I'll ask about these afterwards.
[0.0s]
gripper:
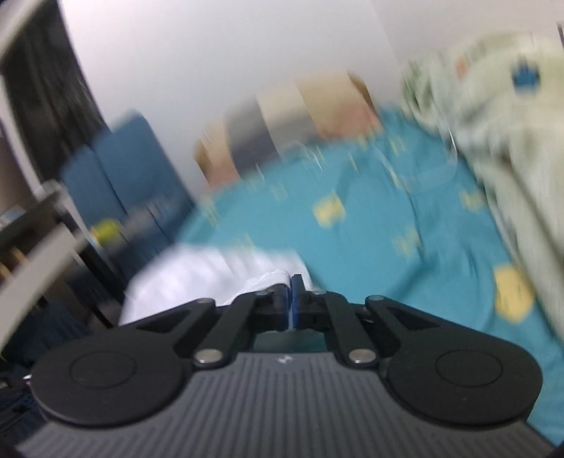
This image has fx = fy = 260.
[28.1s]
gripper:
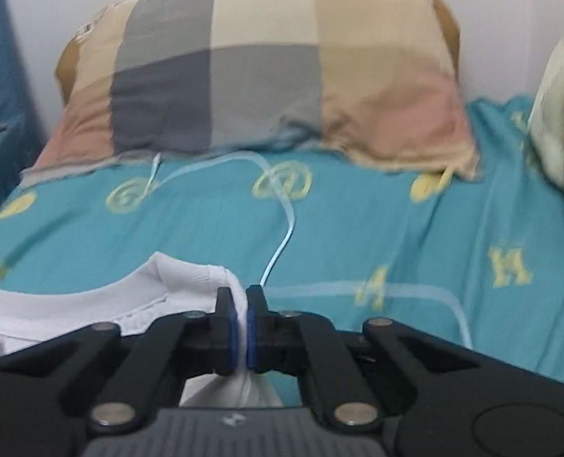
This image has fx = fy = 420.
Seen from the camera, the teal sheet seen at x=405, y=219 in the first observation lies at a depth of 0.381 m.
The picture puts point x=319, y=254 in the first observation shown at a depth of 0.397 m.
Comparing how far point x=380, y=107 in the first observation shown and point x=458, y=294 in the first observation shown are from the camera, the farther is point x=380, y=107 in the first observation shown.
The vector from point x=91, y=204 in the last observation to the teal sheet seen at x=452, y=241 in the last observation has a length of 0.426 m.
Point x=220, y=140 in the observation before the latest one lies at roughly 1.020 m from the camera.
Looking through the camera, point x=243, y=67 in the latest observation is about 0.593 m away.
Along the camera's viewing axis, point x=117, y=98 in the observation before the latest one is 1.089 m out.
